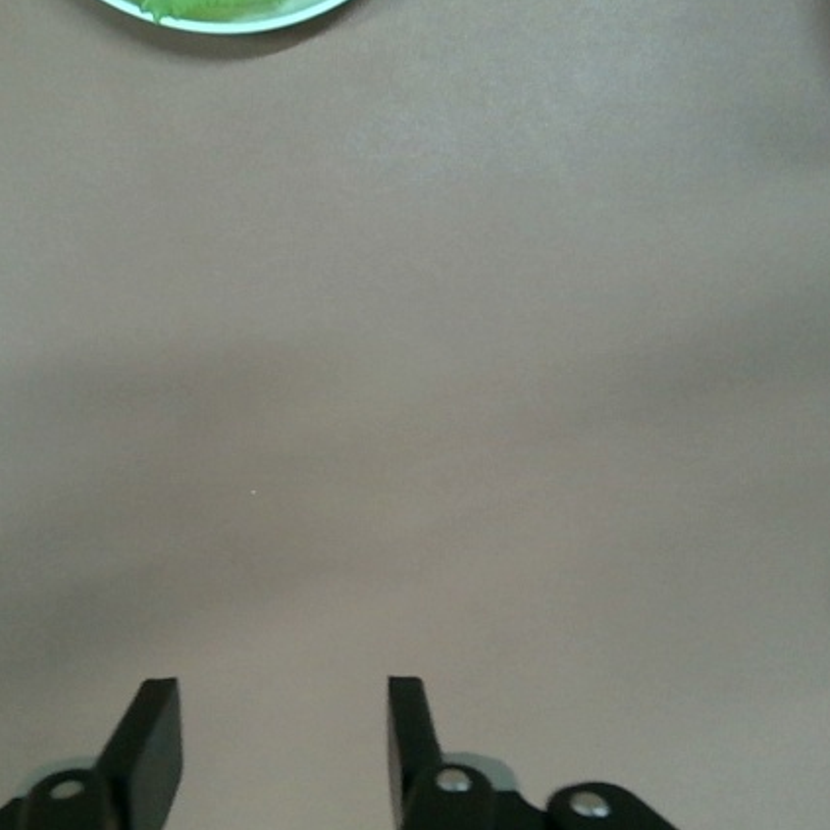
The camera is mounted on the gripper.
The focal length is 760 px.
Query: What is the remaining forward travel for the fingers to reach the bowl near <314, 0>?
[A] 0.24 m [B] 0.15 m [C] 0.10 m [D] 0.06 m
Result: B
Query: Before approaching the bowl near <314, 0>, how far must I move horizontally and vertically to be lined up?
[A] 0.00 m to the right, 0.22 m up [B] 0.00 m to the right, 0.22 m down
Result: A
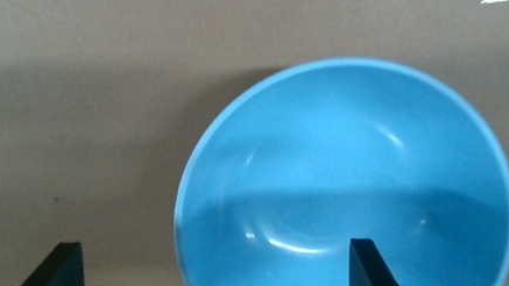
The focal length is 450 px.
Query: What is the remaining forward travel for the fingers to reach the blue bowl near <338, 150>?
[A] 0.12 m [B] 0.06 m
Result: B
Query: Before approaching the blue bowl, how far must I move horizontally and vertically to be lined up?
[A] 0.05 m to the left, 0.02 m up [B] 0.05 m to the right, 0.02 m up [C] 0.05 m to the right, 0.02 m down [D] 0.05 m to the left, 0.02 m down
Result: B
